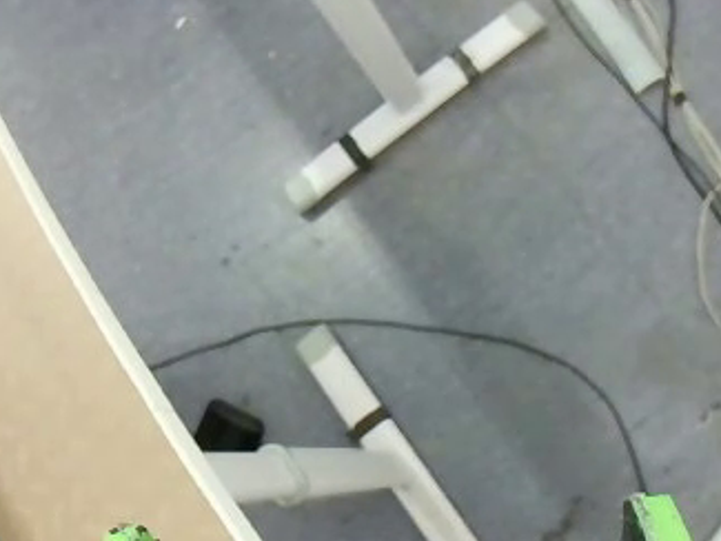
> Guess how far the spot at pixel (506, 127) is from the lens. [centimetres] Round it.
approx. 124 centimetres
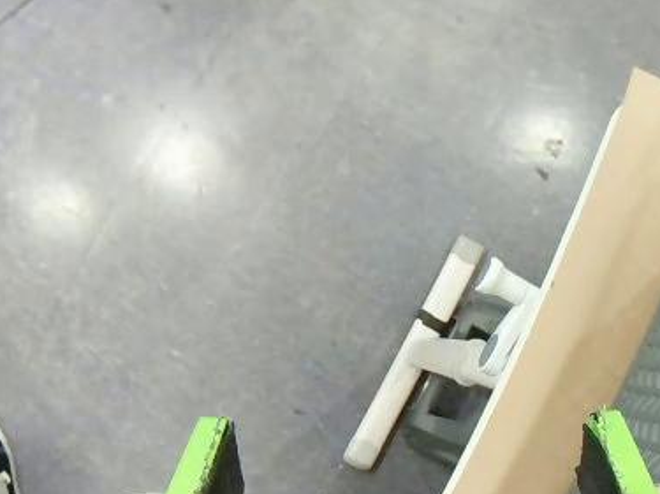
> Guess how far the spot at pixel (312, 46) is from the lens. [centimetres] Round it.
approx. 132 centimetres
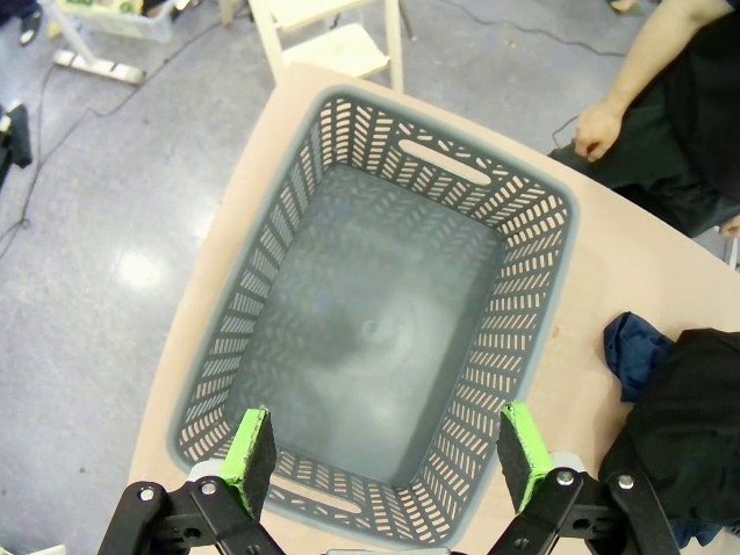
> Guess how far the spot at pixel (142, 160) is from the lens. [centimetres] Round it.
approx. 125 centimetres
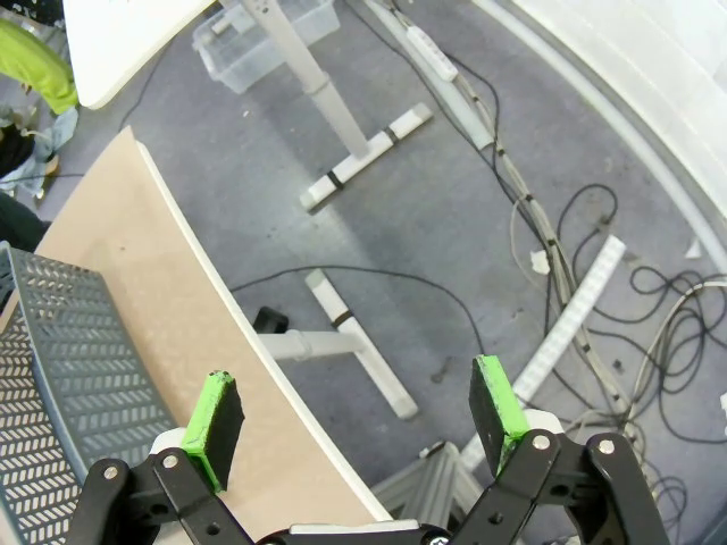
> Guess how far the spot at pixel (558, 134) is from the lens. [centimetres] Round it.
approx. 112 centimetres
